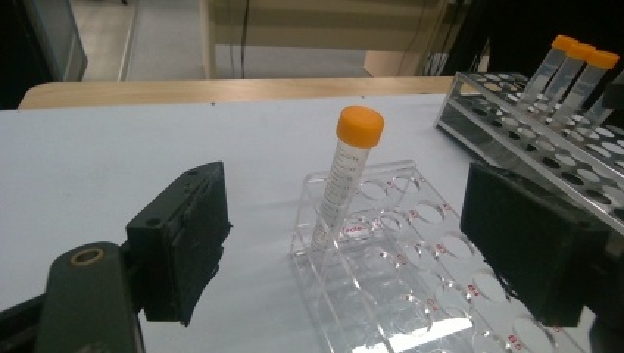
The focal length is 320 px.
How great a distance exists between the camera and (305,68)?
2227 millimetres

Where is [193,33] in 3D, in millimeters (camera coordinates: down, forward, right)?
(-1110, 2457, -914)

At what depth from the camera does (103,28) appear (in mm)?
2268

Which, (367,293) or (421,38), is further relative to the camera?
(421,38)

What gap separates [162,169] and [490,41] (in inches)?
61.87

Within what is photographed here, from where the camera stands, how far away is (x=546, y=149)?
298mm

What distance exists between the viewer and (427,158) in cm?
35.0

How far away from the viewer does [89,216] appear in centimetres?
22.4

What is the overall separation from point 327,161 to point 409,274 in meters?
0.183

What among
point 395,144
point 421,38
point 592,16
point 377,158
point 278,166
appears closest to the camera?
point 278,166

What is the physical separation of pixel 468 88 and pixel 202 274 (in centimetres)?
38.3

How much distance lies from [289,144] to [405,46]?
5.158 ft

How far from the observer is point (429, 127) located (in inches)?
15.91

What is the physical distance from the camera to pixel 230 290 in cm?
20.0

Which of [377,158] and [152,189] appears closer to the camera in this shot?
[152,189]

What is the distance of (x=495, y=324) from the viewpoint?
13.5 centimetres

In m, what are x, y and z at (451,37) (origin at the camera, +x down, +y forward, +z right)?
(-0.724, 1.652, 0.724)
